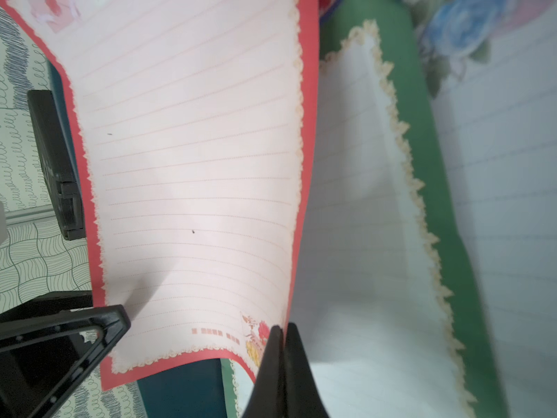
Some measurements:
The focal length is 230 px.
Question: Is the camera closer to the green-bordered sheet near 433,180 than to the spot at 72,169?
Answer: Yep.

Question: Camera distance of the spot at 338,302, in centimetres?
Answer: ~10.4cm.

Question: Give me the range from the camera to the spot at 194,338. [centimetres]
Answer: ~16.5cm.

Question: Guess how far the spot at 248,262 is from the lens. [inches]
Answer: ~4.9in.

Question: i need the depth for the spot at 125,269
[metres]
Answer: ~0.160m.

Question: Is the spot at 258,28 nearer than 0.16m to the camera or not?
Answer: Yep.

